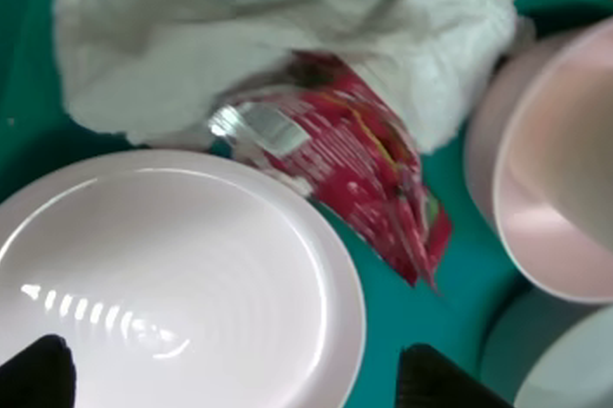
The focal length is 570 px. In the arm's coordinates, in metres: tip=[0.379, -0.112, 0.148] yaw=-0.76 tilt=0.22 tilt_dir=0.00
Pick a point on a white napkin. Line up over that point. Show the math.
White napkin: pixel (164, 37)
Going straight down, the gripper lands at: (182, 147)
Offset right in the picture ≈ -0.007 m
Offset up in the picture ≈ 0.045 m
Picture right, in the arm's axes = (cos(yaw), sin(yaw)) = (cos(-0.76), sin(-0.76)) = (0.725, -0.689)
Picture up, in the arm's axes = (-sin(yaw), cos(yaw)) = (0.689, 0.725)
Move = offset right × picture right + offset up × picture up = -0.007 × (0.725, -0.689) + 0.045 × (0.689, 0.725) = (0.026, 0.037) m
Target = tip + move = (0.379, -0.112) + (0.026, 0.037) = (0.405, -0.075) m
Length of the move = √(0.026² + 0.037²) = 0.045 m
Lined up before moving (within 0.02 m)? 0.045 ≥ 0.02, so no
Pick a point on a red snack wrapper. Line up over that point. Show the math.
Red snack wrapper: pixel (311, 129)
Going straight down, the gripper lands at: (182, 147)
Offset right in the picture ≈ 0.046 m
Offset up in the picture ≈ 0.013 m
Picture right, in the arm's axes = (cos(yaw), sin(yaw)) = (cos(-0.76), sin(-0.76)) = (0.725, -0.689)
Picture up, in the arm's axes = (-sin(yaw), cos(yaw)) = (0.689, 0.725)
Move = offset right × picture right + offset up × picture up = 0.046 × (0.725, -0.689) + 0.013 × (0.689, 0.725) = (0.042, -0.022) m
Target = tip + move = (0.379, -0.112) + (0.042, -0.022) = (0.421, -0.134) m
Length of the move = √(0.042² + (-0.022)²) = 0.047 m
Lined up before moving (within 0.02 m)? 0.047 ≥ 0.02, so no
